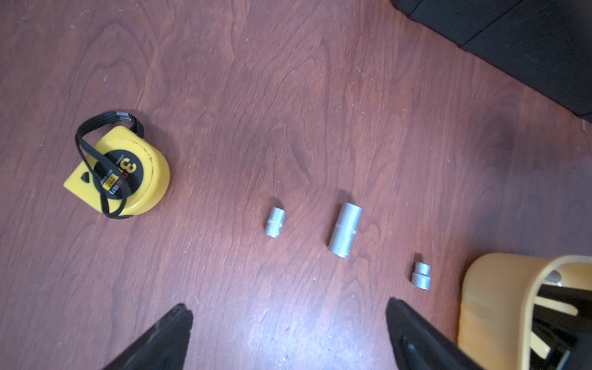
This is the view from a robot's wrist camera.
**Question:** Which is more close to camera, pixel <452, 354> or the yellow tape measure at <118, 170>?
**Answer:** pixel <452, 354>

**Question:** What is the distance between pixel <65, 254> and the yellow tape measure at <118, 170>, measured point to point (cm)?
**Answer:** Approximately 8.7 centimeters.

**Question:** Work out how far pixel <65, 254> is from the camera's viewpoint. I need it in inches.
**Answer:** It's 6.5 inches away.

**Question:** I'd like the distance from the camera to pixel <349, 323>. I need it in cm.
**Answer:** Looks like 20.3 centimeters.

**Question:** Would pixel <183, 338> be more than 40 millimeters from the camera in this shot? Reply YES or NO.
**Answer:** YES

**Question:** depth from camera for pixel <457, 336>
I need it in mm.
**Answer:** Pixel <457, 336> sits about 221 millimeters away.

